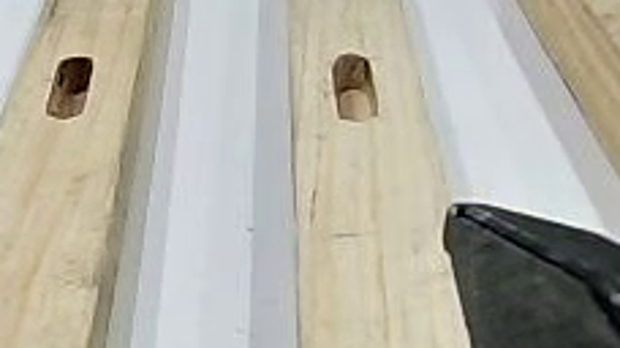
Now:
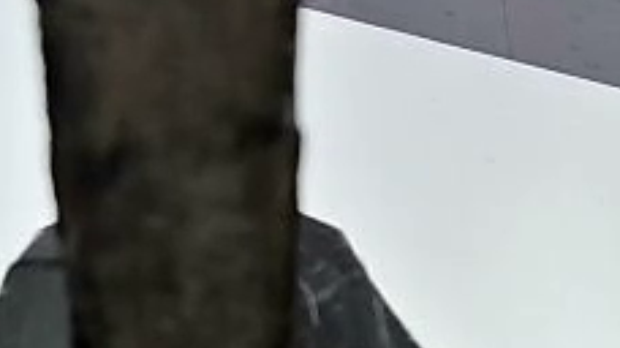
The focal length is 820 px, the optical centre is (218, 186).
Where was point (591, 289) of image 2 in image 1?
out of view
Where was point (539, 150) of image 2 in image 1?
out of view
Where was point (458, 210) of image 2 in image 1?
out of view
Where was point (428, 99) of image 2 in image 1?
out of view
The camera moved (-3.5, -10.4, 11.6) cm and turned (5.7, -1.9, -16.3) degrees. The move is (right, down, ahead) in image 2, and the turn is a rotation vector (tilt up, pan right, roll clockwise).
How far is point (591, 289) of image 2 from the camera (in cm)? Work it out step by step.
In image 1: out of view, so can't triangulate
Depth by eye ≈ 24.9 cm
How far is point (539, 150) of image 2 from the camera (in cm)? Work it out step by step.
In image 1: out of view, so can't triangulate
Depth by eye ≈ 31.0 cm
